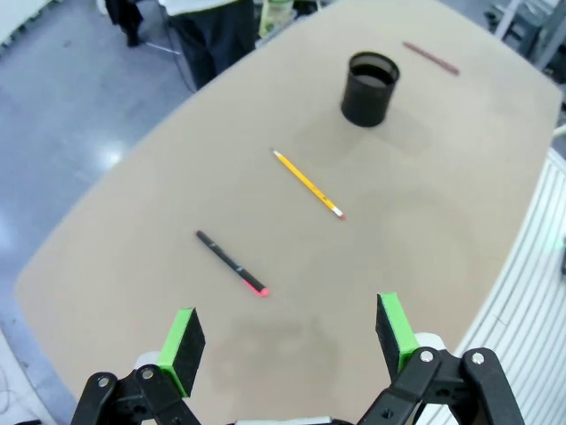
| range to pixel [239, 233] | 46.4cm |
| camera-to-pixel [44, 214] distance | 151.0cm |
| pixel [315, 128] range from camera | 52.9cm |
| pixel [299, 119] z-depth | 53.6cm |
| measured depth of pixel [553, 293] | 53.1cm |
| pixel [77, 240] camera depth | 46.5cm |
